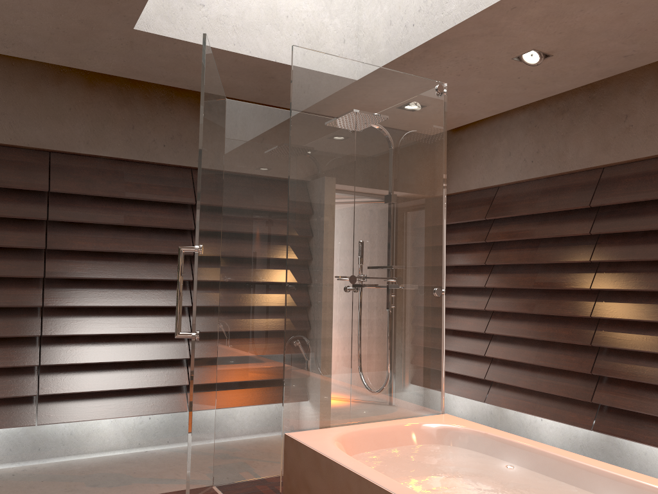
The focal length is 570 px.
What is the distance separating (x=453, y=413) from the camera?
5236 millimetres

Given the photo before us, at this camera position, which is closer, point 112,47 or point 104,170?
point 112,47

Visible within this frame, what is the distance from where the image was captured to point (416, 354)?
9.22 feet

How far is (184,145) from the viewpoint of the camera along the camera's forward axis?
4.29 metres

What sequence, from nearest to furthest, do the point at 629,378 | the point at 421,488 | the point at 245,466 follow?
1. the point at 421,488
2. the point at 245,466
3. the point at 629,378

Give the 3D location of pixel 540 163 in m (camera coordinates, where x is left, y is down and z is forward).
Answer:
(-1.63, -0.65, 4.40)

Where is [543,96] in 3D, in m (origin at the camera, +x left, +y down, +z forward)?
(-1.52, -1.07, 4.04)

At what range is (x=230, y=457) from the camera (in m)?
3.23

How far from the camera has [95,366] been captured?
154 inches

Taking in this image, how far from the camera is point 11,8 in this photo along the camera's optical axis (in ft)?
9.52

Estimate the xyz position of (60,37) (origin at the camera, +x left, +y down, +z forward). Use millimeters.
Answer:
(1524, -1188, 3237)

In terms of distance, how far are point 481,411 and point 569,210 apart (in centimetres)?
191

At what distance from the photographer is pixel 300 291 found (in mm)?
2509

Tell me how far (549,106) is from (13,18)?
3612 mm

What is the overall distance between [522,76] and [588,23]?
762 mm

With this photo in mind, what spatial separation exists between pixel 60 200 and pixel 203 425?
6.69 feet

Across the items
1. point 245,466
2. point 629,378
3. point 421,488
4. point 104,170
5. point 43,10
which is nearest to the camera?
point 421,488

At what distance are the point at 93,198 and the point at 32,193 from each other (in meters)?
0.38

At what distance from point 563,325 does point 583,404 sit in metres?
0.55

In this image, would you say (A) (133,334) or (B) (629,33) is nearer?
(B) (629,33)

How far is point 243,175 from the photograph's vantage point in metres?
3.35

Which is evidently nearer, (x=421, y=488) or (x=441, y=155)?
(x=421, y=488)

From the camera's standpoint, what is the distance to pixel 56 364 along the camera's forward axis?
372cm
